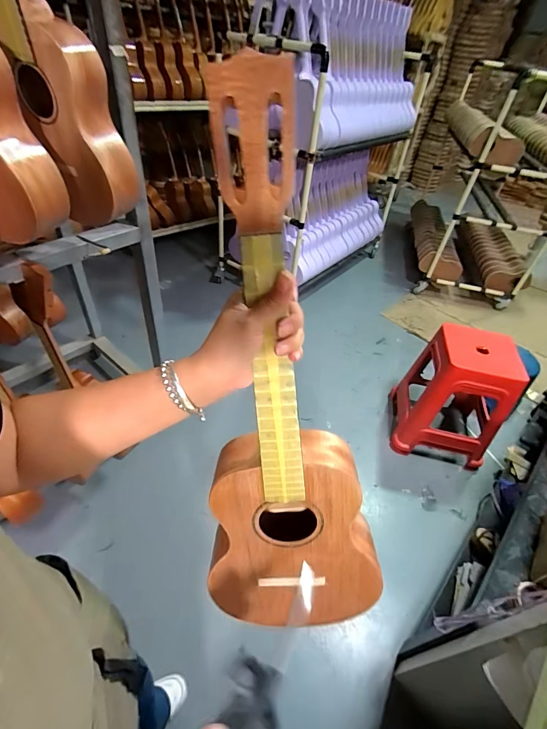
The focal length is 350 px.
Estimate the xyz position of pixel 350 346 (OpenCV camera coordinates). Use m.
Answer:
(0.423, -0.100, 1.933)

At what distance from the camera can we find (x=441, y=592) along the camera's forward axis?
1.05m

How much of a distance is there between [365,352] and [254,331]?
1.69m

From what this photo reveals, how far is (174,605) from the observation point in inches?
40.72

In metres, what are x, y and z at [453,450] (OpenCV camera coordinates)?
(0.708, 0.336, 1.389)

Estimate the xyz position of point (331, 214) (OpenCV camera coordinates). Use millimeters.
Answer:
(358, -928, 2184)

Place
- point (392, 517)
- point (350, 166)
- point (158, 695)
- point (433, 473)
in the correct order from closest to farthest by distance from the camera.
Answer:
1. point (158, 695)
2. point (392, 517)
3. point (433, 473)
4. point (350, 166)

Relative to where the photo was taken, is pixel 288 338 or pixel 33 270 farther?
pixel 33 270

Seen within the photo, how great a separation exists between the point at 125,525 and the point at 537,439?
5.366ft

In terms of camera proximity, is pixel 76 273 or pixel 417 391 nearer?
pixel 76 273

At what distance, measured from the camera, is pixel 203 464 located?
1324mm

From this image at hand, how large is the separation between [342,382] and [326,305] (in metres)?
0.64

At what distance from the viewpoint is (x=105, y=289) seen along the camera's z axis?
2.12m

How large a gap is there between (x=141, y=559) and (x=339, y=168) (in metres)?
2.17

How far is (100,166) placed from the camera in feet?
2.00

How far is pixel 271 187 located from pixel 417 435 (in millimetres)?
1326

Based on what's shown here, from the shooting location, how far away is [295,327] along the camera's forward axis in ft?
1.00

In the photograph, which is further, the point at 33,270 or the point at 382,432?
the point at 382,432

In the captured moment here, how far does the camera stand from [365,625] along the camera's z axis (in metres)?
1.04

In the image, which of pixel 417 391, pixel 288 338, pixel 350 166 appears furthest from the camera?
pixel 350 166

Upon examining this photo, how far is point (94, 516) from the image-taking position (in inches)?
46.77

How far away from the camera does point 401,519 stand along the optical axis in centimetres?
125.9

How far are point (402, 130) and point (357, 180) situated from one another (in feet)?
1.14
